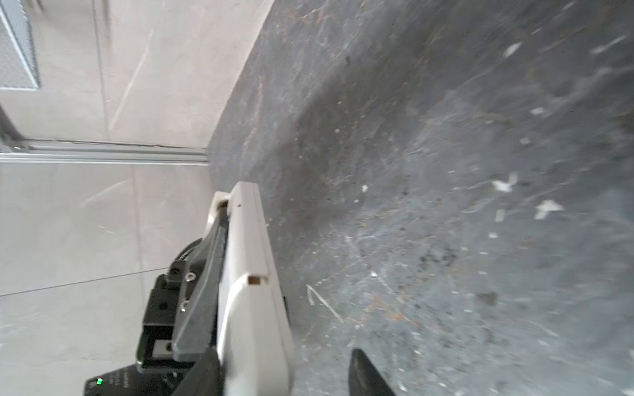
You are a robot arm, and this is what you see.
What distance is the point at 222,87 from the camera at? The camera is 55.8 cm from the point at 222,87.
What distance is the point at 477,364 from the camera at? The camera is 19.9 cm from the point at 477,364.
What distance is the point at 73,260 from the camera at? The camera is 52.7 cm from the point at 73,260.
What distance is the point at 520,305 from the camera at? The camera is 18.0 cm from the point at 520,305.
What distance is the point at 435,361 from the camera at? The camera is 22.2 cm from the point at 435,361.
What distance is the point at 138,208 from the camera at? The camera is 63.2 cm from the point at 138,208.
